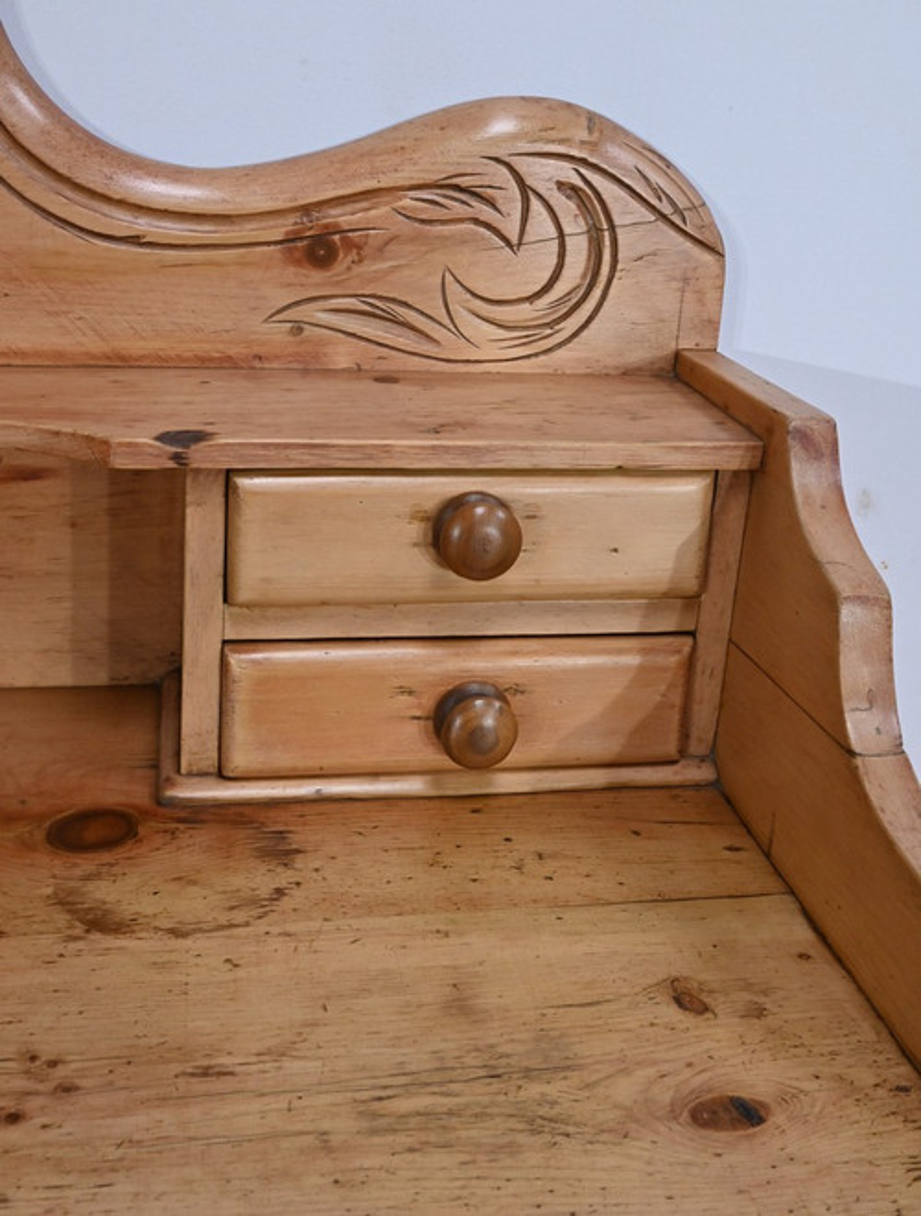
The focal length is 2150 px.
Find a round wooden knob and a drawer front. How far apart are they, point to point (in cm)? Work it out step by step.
Round wooden knob: pixel (477, 535), depth ≈ 86.8 cm
Drawer front: pixel (411, 518), depth ≈ 88.1 cm
Offset in the image plane ≈ 2.8 cm
Depth offset = 88.1 - 86.8 = 1.3 cm
Distance = √(offset in the image plane² + depth offset²) = √(2.8² + 1.3²) = 3.1 cm
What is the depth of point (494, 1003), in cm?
80.0
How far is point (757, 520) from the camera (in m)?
0.911
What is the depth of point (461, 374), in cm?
98.2
